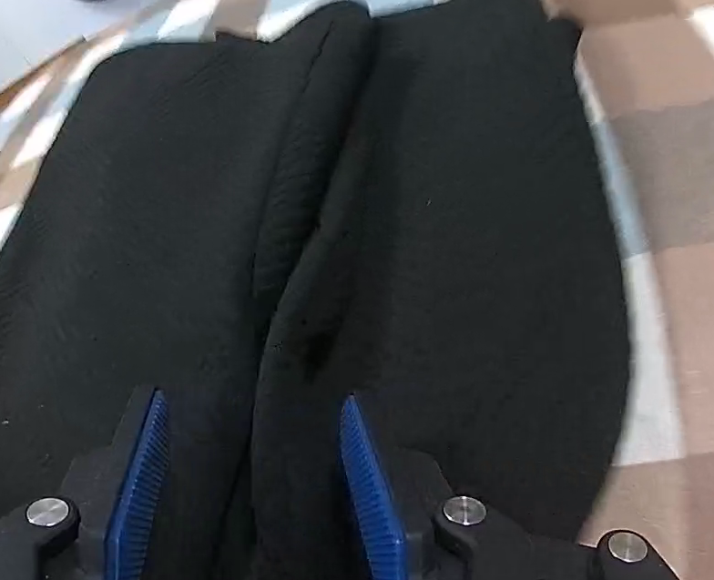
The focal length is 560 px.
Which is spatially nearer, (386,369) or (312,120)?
(386,369)

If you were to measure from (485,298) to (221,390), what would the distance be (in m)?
0.087

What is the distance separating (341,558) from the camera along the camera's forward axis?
134 millimetres

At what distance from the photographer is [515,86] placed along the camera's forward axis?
216mm

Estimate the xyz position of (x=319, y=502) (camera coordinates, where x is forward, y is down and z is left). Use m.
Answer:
(0.143, 0.057, 0.009)

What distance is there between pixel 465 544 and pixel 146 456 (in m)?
0.057

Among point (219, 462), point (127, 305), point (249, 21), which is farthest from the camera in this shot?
point (249, 21)

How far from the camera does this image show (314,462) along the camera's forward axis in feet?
0.495

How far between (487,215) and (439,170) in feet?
0.098

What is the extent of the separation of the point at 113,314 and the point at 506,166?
163 mm

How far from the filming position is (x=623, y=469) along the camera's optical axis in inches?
5.31

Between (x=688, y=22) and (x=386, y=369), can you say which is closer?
(x=386, y=369)

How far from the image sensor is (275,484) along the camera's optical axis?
0.476 ft

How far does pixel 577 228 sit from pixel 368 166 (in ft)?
0.278

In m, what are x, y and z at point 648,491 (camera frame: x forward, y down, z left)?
(0.128, 0.053, -0.080)

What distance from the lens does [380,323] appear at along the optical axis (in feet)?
0.579

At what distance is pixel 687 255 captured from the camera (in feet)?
0.531

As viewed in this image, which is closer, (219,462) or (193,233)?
(219,462)

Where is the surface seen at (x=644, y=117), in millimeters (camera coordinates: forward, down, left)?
(199, -67, -120)

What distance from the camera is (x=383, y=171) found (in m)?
0.213

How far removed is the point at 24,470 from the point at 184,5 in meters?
0.490

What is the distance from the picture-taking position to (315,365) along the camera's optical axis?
0.561 feet

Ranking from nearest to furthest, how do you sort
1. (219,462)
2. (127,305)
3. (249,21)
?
1. (219,462)
2. (127,305)
3. (249,21)
